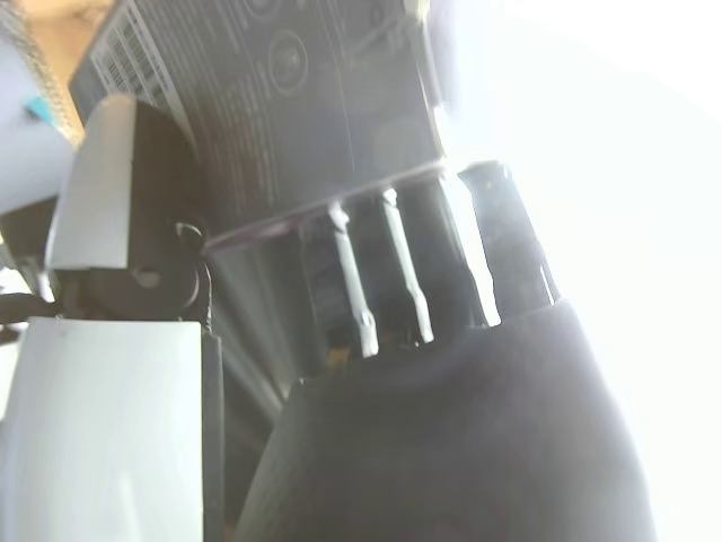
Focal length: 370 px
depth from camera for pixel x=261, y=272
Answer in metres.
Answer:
~0.786 metres
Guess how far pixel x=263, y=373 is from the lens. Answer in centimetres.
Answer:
~79.5 centimetres
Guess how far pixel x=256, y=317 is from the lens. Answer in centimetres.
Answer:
~78.4 centimetres
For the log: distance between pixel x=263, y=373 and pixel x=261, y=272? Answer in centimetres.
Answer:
~21.5 centimetres
